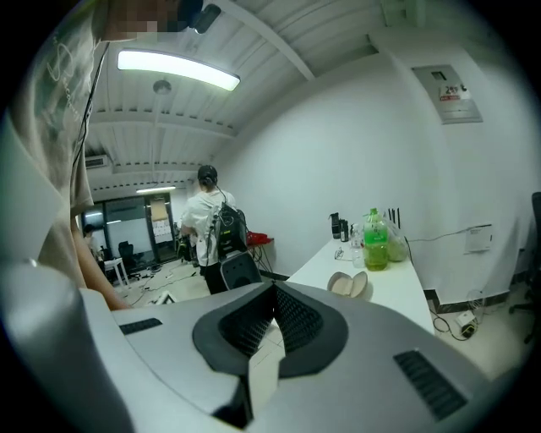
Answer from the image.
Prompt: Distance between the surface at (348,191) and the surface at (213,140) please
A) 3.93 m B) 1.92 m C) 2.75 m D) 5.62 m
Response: C)

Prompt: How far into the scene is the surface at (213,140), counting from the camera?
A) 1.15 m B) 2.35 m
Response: B)

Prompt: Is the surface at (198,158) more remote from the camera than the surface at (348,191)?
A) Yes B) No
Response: A)

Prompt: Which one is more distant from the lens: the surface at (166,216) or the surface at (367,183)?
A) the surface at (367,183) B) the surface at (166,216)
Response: B)

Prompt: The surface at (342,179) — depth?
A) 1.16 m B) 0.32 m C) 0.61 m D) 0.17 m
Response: A)

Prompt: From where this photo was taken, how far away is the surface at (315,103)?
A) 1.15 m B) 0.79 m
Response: A)

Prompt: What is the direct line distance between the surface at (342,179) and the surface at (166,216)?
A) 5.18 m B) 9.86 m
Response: A)

